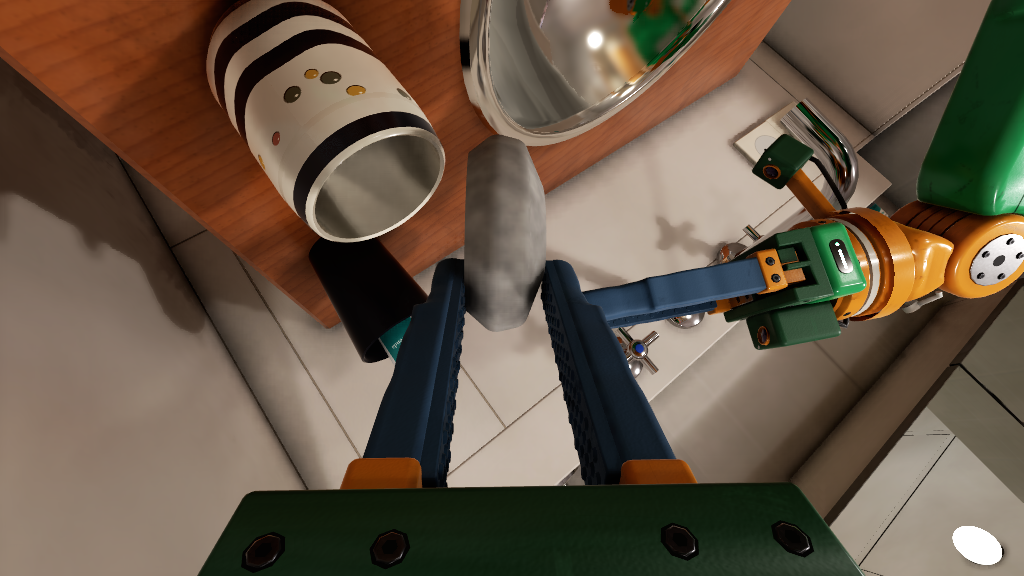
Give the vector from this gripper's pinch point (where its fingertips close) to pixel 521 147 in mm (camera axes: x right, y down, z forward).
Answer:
(7, -50, -8)

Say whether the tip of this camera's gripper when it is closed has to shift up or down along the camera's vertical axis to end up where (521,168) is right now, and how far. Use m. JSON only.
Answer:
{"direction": "up", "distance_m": 0.039}

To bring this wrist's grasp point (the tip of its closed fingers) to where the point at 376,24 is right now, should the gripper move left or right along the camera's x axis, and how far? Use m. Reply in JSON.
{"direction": "left", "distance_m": 0.073}

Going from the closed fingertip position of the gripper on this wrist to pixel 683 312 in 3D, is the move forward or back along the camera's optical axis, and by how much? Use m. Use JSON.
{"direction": "forward", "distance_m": 0.113}

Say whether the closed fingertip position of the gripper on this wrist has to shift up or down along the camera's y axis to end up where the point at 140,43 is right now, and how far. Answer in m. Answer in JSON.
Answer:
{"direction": "up", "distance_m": 0.099}

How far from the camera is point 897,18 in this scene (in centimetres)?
62.7

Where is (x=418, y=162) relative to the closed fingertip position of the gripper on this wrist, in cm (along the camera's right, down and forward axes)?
(-4.7, -6.4, 5.7)

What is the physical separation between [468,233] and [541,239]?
0.027 meters

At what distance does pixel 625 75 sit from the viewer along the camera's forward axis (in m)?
0.511

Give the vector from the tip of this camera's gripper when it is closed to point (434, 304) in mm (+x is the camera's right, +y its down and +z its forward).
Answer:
(-21, 9, -41)

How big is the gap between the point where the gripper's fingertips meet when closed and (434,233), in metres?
0.336

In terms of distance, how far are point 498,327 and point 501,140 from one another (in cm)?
7.2

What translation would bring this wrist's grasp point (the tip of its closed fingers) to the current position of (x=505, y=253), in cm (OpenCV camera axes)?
(0.1, -0.8, -2.8)

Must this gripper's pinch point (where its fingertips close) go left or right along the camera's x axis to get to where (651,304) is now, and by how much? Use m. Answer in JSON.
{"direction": "right", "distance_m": 0.078}

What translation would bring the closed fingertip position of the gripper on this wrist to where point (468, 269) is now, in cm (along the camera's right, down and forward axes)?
(-1.2, -0.3, -2.3)

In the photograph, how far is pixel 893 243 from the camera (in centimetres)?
22.8

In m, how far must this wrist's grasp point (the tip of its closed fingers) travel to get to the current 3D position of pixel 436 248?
0.370

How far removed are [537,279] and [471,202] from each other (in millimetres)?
36

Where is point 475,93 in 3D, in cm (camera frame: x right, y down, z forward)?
(-2.9, -15.2, 32.6)

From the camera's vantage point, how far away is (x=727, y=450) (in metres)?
0.605
